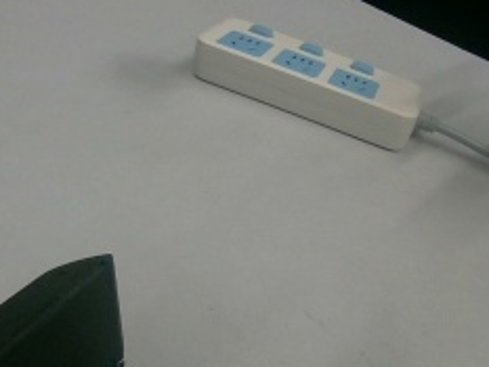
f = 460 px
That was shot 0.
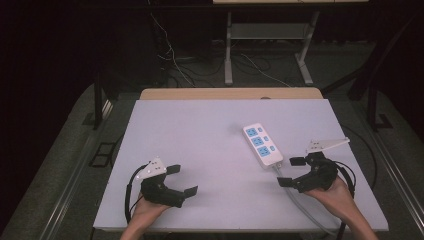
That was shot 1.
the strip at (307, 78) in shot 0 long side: 6.4 inches
